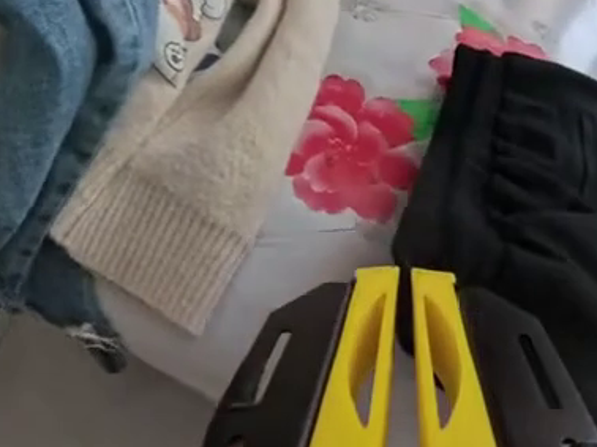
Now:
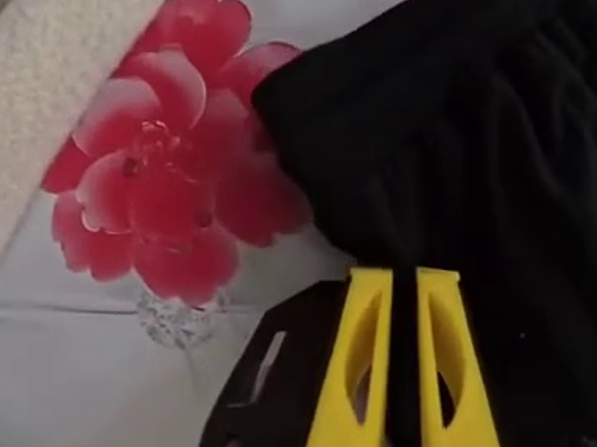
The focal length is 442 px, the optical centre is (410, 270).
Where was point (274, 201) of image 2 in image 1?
[409, 171]
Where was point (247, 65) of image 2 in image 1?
[370, 110]
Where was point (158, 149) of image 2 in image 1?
[340, 151]
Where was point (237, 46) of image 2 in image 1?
[361, 102]
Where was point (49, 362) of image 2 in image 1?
[306, 264]
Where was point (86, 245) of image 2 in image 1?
[318, 199]
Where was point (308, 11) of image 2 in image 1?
[389, 82]
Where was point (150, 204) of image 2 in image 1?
[346, 177]
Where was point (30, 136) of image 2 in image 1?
[286, 139]
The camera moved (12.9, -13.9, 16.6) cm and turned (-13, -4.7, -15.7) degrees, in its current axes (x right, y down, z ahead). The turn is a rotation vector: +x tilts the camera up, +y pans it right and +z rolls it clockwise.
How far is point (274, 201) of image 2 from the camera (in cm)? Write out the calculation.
Match in image 1: (409, 171)
Lens distortion: small
Corrected for the turn = (409, 171) rotated by (13, 4.7, 15.7) degrees = (490, 67)
Disparity in x = 490 − 274 = 216 px
Pixels from centre = 490 − 410 = 80 px
Depth = (focal length × move right − pixels from centre × move ahead) ÷ disparity = (442 × 12.9 − 80 × 16.6) ÷ 216 = (5701.8 − 1328) ÷ 216 = 4373.8 ÷ 216 = 20.2 cm
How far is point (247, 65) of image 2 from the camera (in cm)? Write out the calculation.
Match in image 1: (370, 110)
Lens distortion: too large to triangulate
Depth by eye ≈ 19.6 cm
